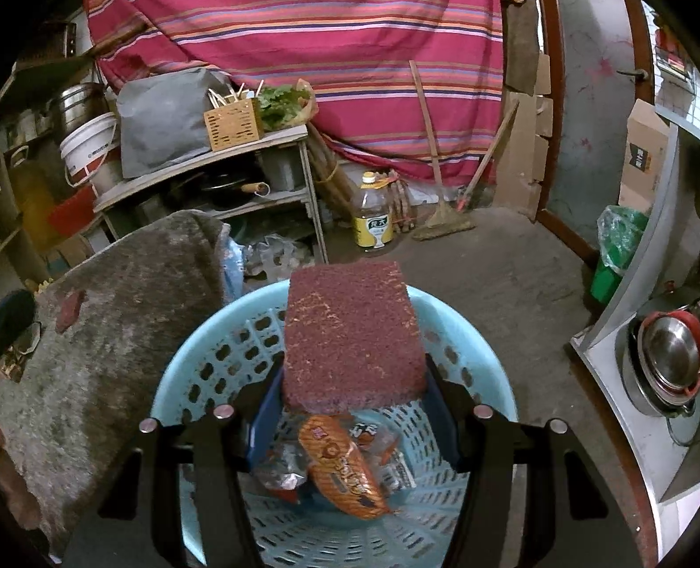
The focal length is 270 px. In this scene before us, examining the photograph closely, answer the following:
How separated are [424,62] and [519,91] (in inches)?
21.34

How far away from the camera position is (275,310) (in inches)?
9.33

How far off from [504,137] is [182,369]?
154.6 cm

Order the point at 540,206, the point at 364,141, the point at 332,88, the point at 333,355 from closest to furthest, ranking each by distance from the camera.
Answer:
the point at 333,355, the point at 332,88, the point at 364,141, the point at 540,206

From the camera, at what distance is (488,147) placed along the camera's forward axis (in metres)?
1.130

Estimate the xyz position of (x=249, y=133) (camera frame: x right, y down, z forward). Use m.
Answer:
(-0.278, -0.417, 0.630)

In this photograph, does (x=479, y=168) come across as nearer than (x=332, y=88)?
No

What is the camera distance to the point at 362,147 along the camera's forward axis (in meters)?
1.067

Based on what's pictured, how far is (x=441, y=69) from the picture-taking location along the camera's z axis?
871 millimetres

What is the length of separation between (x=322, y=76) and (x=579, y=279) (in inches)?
53.76

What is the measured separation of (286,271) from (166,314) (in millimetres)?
778

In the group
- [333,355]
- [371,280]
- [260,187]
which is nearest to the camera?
[333,355]

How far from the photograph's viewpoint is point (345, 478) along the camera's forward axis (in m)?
0.246

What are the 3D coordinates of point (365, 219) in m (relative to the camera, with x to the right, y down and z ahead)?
(0.058, -0.241, 0.999)

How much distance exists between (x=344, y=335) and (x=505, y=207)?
1.580m

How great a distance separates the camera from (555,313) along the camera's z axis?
2.563 feet

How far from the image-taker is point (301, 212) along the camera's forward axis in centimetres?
100.4

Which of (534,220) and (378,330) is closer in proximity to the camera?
(378,330)

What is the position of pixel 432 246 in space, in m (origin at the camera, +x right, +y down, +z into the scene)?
(0.350, -0.158, 1.111)

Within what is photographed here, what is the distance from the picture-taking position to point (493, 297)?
0.879 m

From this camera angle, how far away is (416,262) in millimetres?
1048

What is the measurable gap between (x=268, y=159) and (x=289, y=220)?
0.914 ft

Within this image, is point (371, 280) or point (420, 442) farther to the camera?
point (420, 442)
